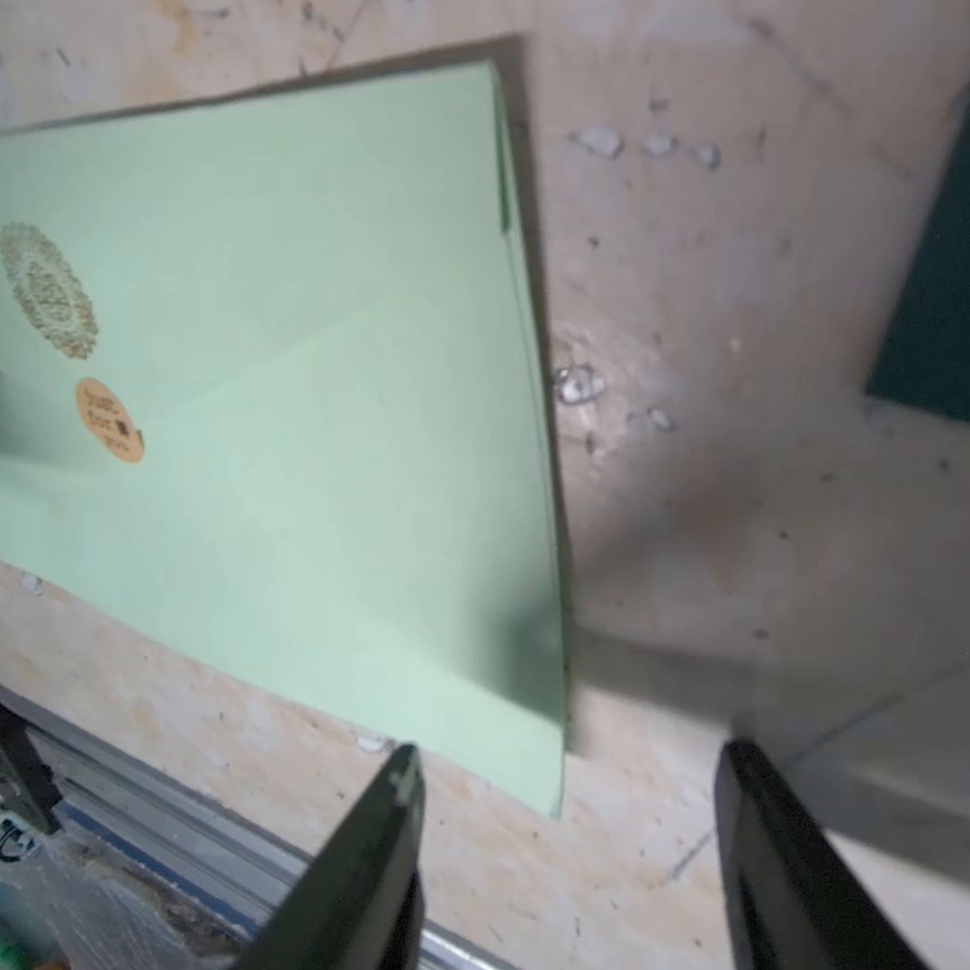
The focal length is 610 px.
Starting at the middle of the photo, does the path to the green envelope head away from or towards the left border?
[1] towards
[2] away from
1
If the image were rotated by two quarter turns, would the green envelope sit on the right or left?
[1] left
[2] right
2
